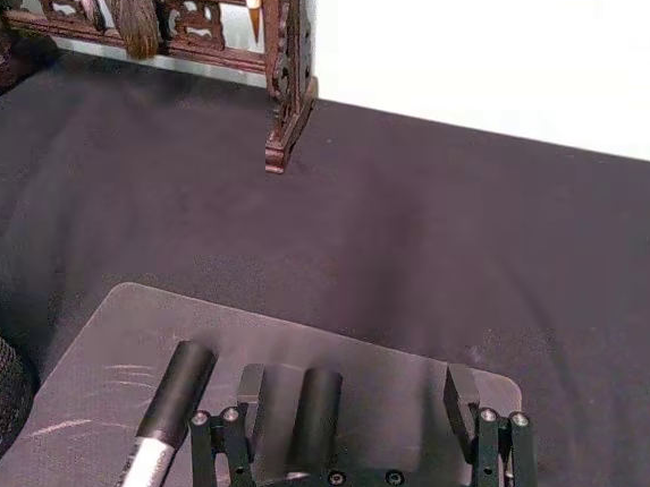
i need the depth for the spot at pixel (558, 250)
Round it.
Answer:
0.28m
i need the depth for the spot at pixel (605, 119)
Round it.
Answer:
0.33m
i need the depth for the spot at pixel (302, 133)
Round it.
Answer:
0.35m
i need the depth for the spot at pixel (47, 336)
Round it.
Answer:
0.24m
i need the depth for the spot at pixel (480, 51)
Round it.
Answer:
0.32m
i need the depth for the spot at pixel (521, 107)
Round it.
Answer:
0.34m
